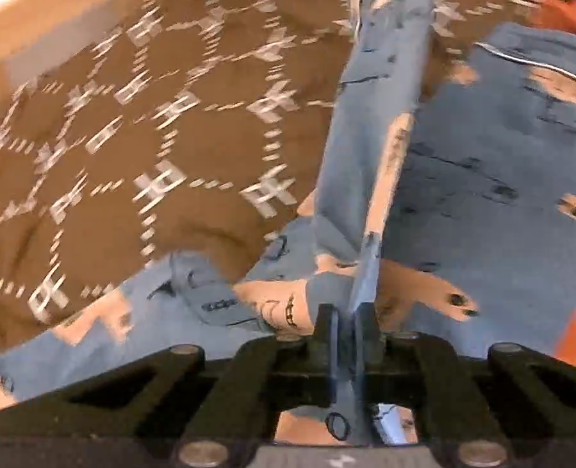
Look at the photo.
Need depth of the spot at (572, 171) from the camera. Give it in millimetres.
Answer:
218 mm
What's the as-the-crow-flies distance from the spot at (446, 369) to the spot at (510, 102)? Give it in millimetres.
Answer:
230 mm
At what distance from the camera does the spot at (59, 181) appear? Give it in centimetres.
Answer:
32 cm
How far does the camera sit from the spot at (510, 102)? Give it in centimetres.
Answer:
26 cm
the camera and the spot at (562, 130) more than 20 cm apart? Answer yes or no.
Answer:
Yes
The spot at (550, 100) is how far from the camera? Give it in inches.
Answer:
10 in
